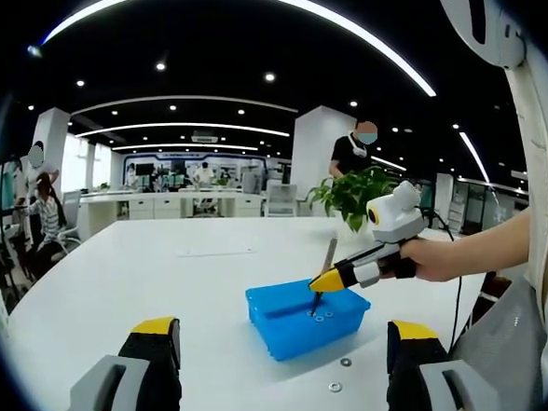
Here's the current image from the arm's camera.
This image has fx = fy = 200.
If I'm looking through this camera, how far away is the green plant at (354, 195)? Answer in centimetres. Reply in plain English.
The camera is separated from the green plant at (354, 195) by 69.2 centimetres.
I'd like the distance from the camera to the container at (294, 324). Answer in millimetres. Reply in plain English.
From the lens, the container at (294, 324) is about 270 millimetres away.
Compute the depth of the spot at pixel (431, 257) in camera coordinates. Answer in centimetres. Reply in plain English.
Seen from the camera, the spot at pixel (431, 257) lies at a depth of 18.9 centimetres.
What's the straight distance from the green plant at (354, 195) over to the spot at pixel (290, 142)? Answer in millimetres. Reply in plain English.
Going straight from the green plant at (354, 195) to the spot at pixel (290, 142) covers 5003 millimetres.
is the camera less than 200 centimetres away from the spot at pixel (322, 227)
yes
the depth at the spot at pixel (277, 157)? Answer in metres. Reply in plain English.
In this image, the depth of the spot at pixel (277, 157) is roughly 5.569 metres.
